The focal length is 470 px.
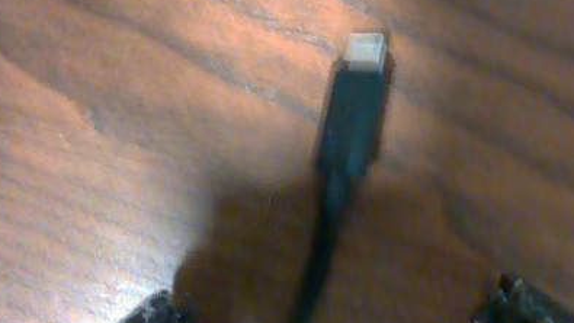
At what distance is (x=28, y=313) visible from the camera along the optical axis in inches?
4.07

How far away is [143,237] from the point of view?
101mm

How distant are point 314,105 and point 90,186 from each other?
1.99 inches

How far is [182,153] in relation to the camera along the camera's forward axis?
101 millimetres

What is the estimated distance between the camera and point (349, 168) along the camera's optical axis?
9.3 centimetres

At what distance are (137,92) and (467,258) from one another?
0.077 metres

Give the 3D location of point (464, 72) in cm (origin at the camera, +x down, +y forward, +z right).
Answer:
(-1.9, 9.6, 3.7)

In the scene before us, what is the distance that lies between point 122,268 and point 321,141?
49mm

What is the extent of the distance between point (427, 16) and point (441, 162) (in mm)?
31

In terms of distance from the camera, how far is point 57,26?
10.5cm

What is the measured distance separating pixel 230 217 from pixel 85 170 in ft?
0.107

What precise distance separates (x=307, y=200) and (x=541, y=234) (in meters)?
0.049

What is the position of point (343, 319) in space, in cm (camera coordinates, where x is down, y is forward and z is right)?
(3.3, 9.7, 1.2)

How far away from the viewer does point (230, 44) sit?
0.332 ft

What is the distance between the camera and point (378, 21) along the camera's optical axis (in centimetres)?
9.8

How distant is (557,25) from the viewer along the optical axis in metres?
0.095

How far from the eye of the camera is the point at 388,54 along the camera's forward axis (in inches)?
3.85

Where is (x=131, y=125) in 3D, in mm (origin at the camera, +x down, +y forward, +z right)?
(-8, 103, -33)
